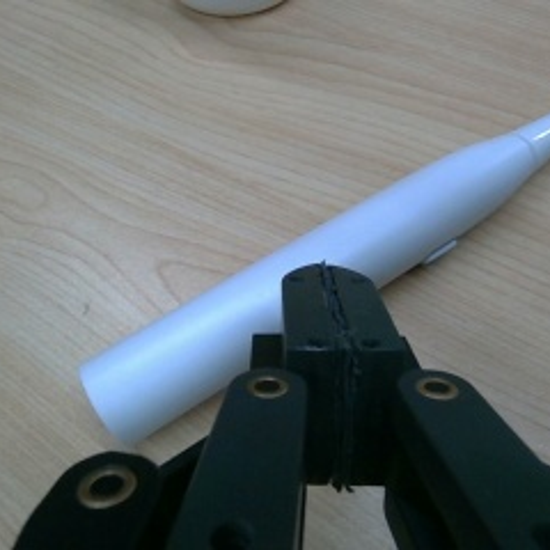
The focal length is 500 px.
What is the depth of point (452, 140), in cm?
18.5
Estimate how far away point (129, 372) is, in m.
0.129
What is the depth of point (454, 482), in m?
0.053
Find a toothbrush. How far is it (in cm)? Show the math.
Position in the image: (393, 230)
Edges: (364, 202), (407, 272)
Span in the image = √((407 − 364)² + (272 − 202)²) = 82 px
Actual span ≈ 2.5 cm
Distance = focal length × actual span / span in the image = 500 × 2.5 / 82 = 15.2 cm
